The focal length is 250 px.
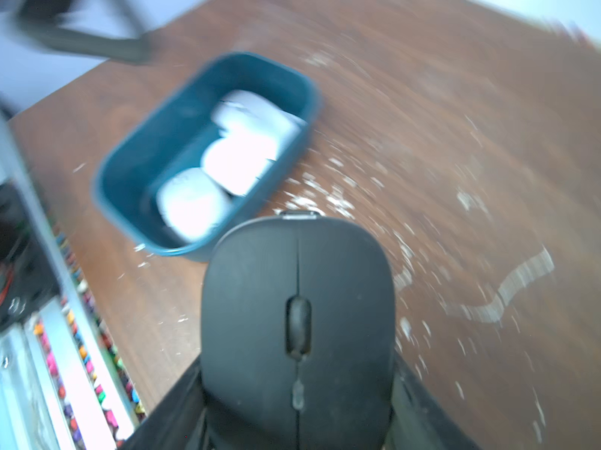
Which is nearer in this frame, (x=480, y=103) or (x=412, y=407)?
(x=412, y=407)

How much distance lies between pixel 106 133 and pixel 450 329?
0.502 meters

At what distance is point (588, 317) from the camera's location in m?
0.241

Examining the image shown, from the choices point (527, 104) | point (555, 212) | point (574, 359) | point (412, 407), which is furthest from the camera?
point (527, 104)

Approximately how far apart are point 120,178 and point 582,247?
19.58 inches

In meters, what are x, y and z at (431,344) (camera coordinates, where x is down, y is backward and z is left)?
(0.102, -0.238, -0.120)

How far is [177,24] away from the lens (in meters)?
0.470

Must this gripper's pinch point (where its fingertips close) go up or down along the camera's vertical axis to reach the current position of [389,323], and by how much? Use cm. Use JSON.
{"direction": "up", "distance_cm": 2.4}

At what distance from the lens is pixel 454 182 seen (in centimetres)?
30.2

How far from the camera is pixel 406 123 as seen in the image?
34.1 centimetres

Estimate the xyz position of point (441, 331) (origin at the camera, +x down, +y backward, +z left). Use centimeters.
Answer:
(9.2, -24.2, -13.1)

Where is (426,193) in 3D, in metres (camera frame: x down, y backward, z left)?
(-0.034, -0.299, -0.145)

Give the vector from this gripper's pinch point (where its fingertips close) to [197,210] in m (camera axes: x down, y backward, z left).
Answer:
(-0.063, -0.165, 0.106)

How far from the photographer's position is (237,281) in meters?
0.068

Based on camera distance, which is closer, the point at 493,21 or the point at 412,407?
the point at 412,407

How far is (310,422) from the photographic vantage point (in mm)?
67

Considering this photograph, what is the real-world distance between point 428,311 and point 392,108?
251 millimetres

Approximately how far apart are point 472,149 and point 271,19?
0.398 m

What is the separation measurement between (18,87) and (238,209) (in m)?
0.506

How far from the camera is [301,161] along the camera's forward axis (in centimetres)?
32.6

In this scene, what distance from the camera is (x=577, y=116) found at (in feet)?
1.082

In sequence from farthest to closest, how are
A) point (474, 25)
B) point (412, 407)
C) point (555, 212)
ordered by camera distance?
point (474, 25) → point (555, 212) → point (412, 407)

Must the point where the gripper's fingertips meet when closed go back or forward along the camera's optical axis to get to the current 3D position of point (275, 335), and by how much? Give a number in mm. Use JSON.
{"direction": "back", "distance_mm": 28}

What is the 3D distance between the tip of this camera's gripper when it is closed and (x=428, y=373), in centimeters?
19.1

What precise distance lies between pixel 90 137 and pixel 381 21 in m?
0.501

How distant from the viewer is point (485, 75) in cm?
36.7

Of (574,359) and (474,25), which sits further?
(474,25)
